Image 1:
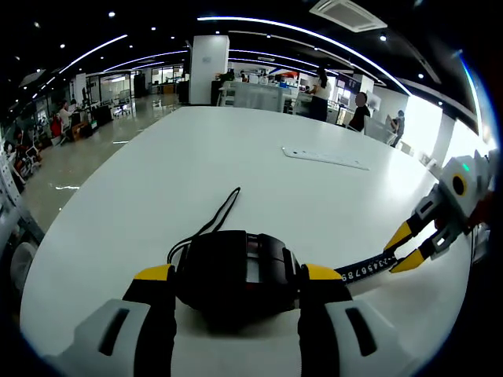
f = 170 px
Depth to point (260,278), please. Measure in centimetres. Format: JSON {"estimate_cm": 7.8}
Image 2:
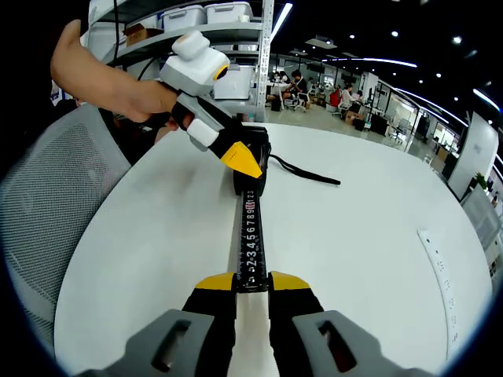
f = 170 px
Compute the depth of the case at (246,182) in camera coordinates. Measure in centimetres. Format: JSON {"estimate_cm": 21.7}
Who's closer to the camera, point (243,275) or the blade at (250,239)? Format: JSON {"estimate": "point (243,275)"}
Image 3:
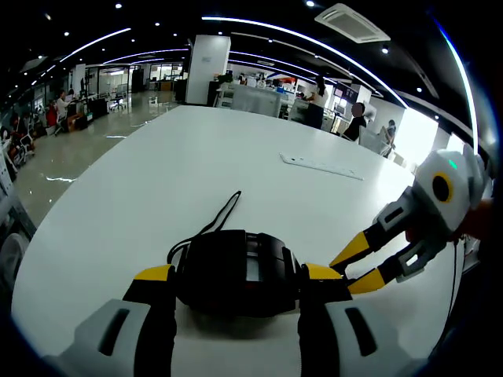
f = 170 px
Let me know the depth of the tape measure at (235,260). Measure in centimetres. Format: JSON {"estimate_cm": 8.5}
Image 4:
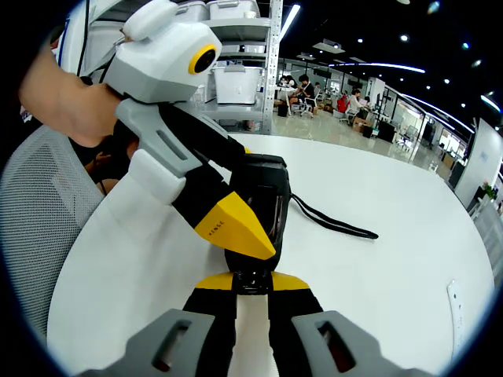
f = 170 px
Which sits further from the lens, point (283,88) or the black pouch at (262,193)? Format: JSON {"estimate": "point (283,88)"}
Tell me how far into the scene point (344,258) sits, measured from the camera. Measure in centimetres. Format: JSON {"estimate_cm": 15.3}
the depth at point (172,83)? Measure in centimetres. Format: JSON {"estimate_cm": 8.5}
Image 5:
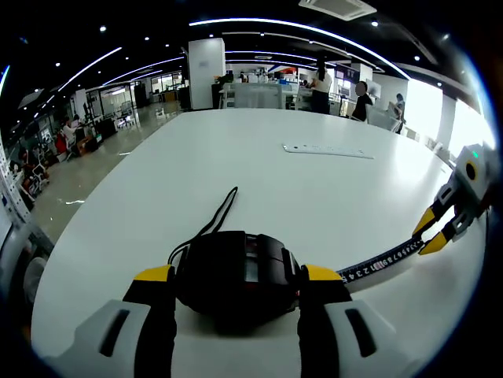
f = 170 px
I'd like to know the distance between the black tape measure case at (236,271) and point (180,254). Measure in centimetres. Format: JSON {"estimate_cm": 12.0}
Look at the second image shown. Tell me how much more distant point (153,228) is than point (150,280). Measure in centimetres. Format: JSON {"estimate_cm": 5.2}
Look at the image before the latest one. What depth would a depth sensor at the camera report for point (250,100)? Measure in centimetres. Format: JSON {"estimate_cm": 92.1}
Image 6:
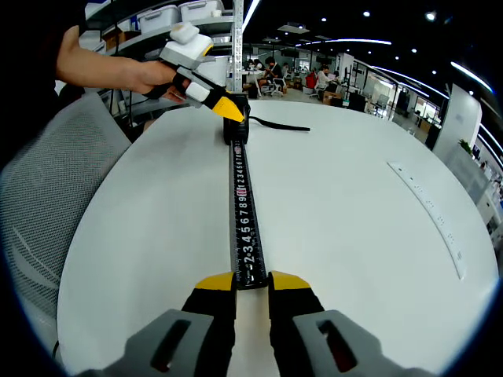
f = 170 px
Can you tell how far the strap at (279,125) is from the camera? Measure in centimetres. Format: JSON {"estimate_cm": 34.1}
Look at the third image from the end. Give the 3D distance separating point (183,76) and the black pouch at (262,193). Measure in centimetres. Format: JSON {"estimate_cm": 10.3}
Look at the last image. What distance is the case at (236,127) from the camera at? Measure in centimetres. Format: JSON {"estimate_cm": 26.3}
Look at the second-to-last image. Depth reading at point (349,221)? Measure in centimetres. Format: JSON {"estimate_cm": 20.3}
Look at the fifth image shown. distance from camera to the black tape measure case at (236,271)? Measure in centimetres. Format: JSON {"estimate_cm": 7.5}
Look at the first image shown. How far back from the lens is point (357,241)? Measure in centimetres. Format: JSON {"estimate_cm": 19.7}
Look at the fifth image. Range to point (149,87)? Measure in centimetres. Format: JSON {"estimate_cm": 472.8}
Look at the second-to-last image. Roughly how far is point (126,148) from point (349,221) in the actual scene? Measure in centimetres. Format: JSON {"estimate_cm": 347.7}
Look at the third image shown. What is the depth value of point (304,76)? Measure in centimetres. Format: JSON {"estimate_cm": 513.2}
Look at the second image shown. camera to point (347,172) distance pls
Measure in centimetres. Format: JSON {"estimate_cm": 31.6}
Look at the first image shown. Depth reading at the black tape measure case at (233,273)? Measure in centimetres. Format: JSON {"estimate_cm": 7.7}
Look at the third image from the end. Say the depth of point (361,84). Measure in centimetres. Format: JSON {"estimate_cm": 412.1}
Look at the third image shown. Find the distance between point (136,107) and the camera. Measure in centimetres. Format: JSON {"estimate_cm": 378.0}
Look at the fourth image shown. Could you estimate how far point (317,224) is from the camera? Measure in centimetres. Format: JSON {"estimate_cm": 19.0}
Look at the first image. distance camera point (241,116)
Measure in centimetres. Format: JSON {"estimate_cm": 66.7}
